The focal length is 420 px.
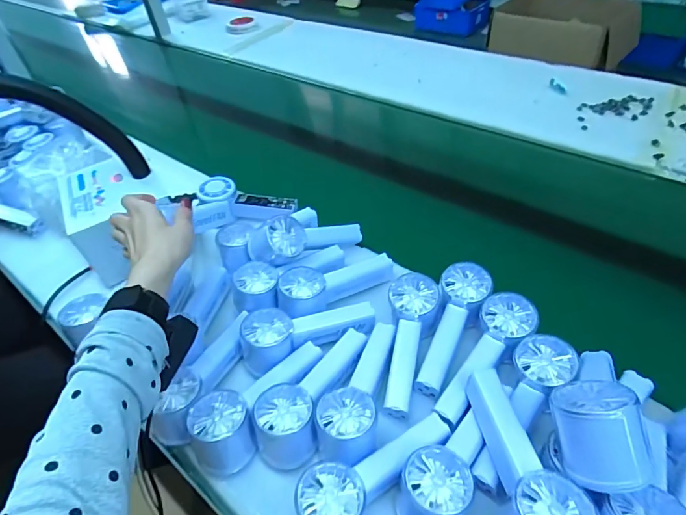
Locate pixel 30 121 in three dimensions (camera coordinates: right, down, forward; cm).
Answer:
(-63.7, -27.7, 86.8)

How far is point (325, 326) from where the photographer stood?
47.9 centimetres

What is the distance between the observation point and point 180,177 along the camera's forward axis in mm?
751

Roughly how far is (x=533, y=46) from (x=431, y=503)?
2.259 metres

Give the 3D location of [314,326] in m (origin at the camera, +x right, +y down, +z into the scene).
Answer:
(-0.032, 0.077, 0.475)

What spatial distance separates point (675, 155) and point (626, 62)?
1920 mm

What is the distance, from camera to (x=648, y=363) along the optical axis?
31.61 inches

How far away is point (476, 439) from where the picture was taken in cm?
37.2

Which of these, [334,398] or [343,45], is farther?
[343,45]

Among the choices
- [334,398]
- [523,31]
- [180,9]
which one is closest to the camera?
[334,398]

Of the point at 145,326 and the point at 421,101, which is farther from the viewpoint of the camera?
the point at 421,101

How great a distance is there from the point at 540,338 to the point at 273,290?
292mm

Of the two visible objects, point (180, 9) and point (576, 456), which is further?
point (180, 9)

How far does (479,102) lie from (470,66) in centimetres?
11.5

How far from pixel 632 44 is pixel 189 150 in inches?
82.92

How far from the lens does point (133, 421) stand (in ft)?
0.956

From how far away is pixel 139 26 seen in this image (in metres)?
1.396

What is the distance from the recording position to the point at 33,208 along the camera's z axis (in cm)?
68.4

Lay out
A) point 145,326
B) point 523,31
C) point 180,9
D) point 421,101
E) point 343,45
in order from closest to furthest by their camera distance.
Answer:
point 145,326, point 421,101, point 343,45, point 180,9, point 523,31

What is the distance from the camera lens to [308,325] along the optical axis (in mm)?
473

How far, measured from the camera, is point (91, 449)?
25.2 cm

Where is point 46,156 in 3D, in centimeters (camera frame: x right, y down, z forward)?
(-46.9, -16.0, 67.2)

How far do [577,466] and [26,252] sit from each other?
76.0 centimetres
